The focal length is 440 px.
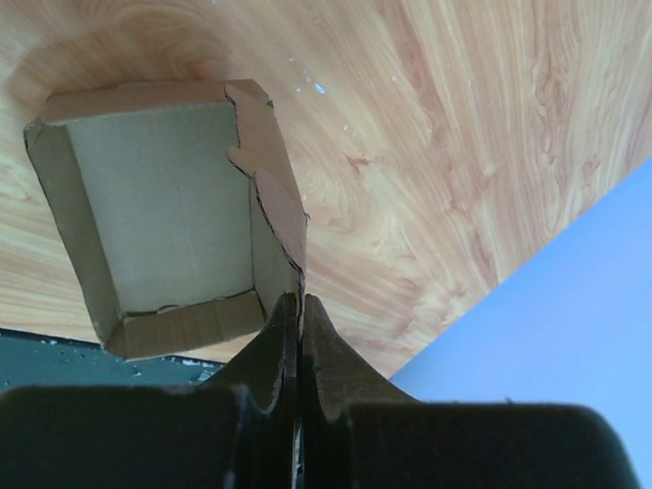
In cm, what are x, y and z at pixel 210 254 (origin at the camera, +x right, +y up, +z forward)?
(-6.3, -0.5, 23.7)

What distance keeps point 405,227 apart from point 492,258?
259mm

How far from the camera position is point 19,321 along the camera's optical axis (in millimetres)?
230

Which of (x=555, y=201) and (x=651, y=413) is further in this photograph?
(x=651, y=413)

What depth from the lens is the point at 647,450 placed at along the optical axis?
61.9 centimetres

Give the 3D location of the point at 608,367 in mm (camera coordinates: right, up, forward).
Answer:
(418, -182, 667)

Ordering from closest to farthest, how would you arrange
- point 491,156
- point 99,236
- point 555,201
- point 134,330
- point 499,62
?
point 99,236, point 134,330, point 499,62, point 491,156, point 555,201

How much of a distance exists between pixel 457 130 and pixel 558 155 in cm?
20.9

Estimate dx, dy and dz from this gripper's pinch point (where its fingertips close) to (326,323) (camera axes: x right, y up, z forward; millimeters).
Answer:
(9, -2, -35)

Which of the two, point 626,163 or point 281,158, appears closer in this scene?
point 281,158

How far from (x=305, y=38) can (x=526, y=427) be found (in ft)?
0.702

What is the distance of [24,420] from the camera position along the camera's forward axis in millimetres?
30

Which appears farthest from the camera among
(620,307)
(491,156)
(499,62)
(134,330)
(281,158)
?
(620,307)

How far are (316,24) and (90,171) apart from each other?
126 mm

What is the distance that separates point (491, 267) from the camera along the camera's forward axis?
633mm

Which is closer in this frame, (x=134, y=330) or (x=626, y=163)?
(x=134, y=330)

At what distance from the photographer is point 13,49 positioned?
0.488 ft

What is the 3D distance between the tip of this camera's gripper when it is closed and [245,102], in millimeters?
89

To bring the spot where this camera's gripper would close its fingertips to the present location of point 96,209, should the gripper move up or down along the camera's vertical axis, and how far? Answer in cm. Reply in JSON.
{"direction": "up", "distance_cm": 3.5}

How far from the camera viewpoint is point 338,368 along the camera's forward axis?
0.278 ft

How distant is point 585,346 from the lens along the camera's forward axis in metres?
0.687

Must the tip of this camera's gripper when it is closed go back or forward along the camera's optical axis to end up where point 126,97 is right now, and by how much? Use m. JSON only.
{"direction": "forward", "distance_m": 0.024}

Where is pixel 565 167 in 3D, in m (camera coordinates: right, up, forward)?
(0.279, 0.090, 0.525)

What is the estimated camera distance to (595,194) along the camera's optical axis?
0.669 meters

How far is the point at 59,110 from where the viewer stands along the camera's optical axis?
6.33 inches

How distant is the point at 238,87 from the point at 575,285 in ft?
2.279
